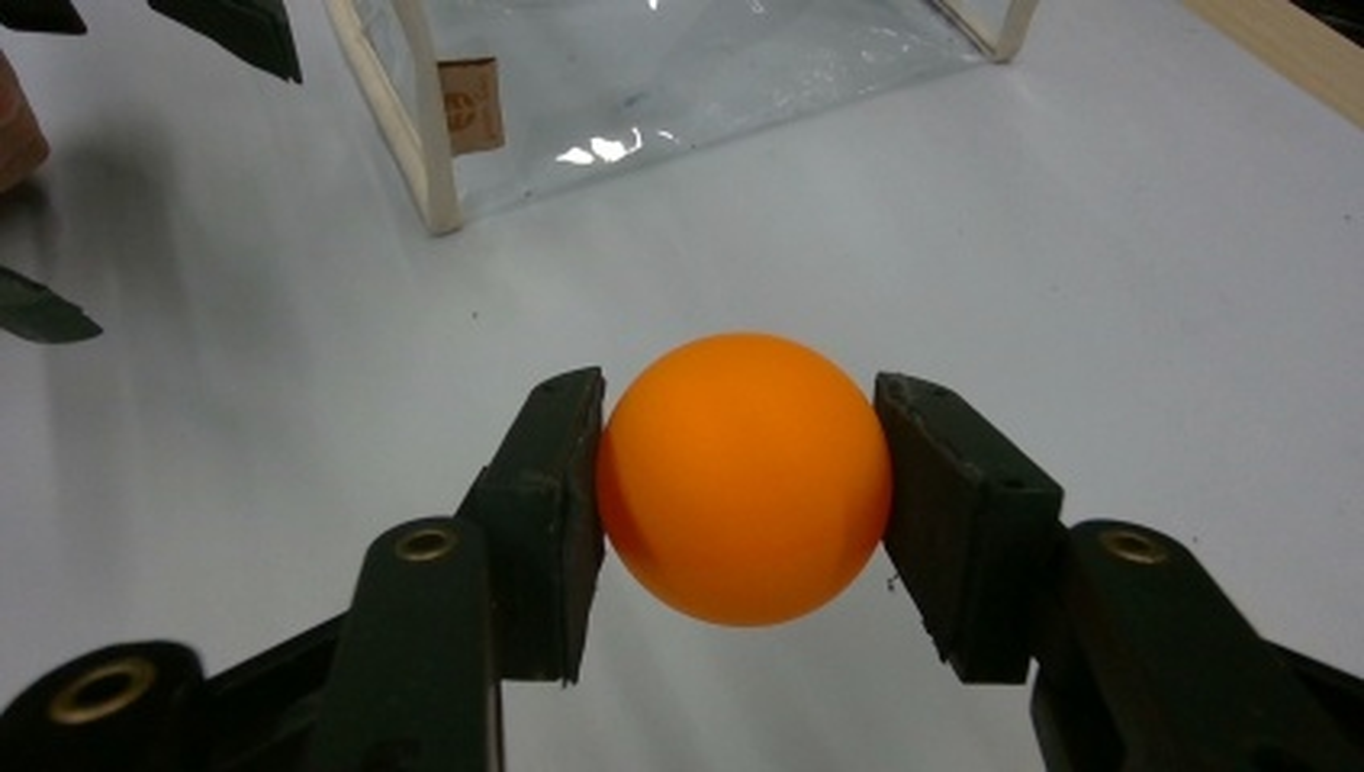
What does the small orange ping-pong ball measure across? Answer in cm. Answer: 3.6 centimetres
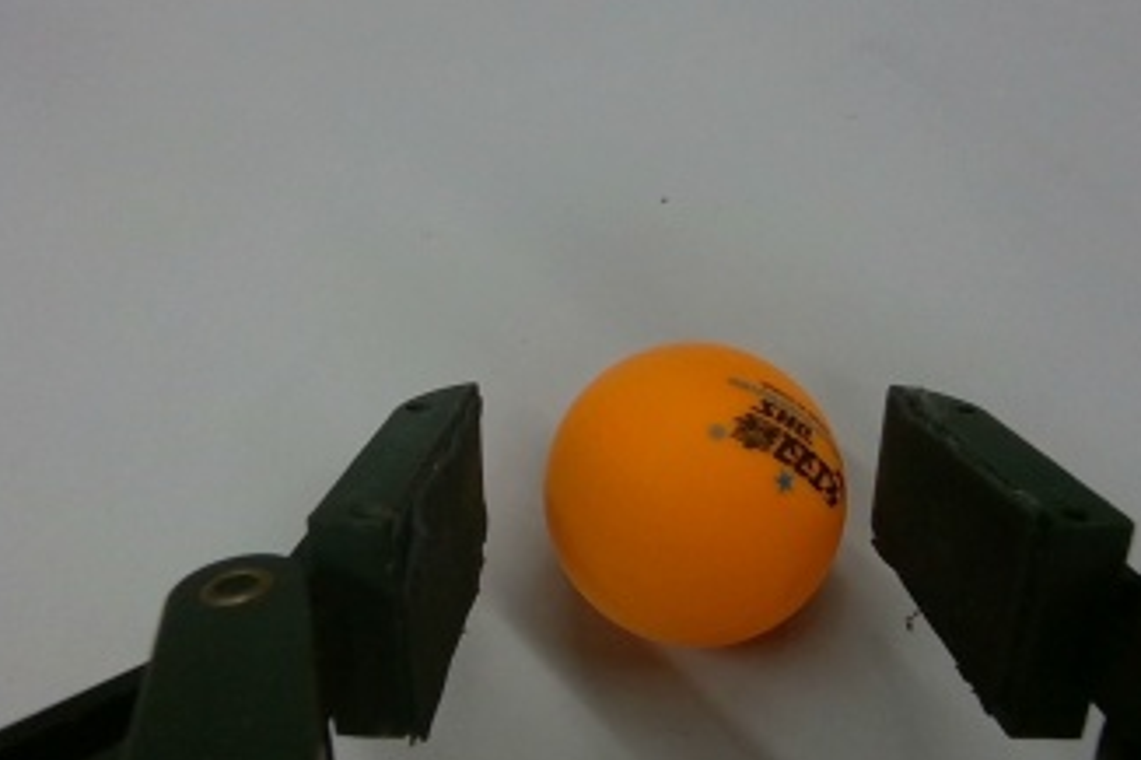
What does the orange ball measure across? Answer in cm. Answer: 3.6 centimetres
